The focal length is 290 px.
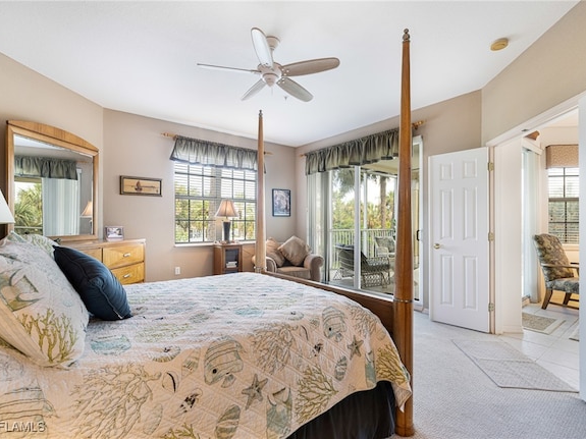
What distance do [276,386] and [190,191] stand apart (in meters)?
3.99

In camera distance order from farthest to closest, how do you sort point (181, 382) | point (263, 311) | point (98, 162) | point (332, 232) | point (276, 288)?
point (332, 232)
point (98, 162)
point (276, 288)
point (263, 311)
point (181, 382)

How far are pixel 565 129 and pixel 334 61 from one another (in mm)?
4383

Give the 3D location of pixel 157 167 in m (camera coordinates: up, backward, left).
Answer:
(0.76, -4.23, 1.97)

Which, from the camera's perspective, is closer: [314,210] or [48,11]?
[48,11]

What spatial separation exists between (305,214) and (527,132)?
11.6ft

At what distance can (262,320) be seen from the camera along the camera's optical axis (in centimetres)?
127

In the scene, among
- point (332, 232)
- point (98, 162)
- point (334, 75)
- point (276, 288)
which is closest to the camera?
point (276, 288)

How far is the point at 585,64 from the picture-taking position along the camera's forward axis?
1879 mm

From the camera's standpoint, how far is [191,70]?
2.83 metres

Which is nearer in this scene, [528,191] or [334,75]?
[334,75]

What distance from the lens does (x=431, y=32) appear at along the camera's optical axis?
86.6 inches

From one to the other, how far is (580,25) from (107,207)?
497 centimetres

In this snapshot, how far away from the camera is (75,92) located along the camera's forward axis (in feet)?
11.0

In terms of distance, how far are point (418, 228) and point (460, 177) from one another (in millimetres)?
940

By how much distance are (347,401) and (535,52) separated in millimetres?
3048

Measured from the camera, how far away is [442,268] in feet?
11.1

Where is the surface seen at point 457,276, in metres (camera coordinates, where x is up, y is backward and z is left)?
(-0.66, -3.27, -1.91)

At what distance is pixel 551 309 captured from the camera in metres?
3.86

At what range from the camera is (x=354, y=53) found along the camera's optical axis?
250 centimetres

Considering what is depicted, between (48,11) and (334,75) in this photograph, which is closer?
(48,11)

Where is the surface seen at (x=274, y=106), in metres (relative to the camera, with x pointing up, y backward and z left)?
(1.45, -3.69, 0.23)

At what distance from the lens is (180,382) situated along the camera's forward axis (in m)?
0.94
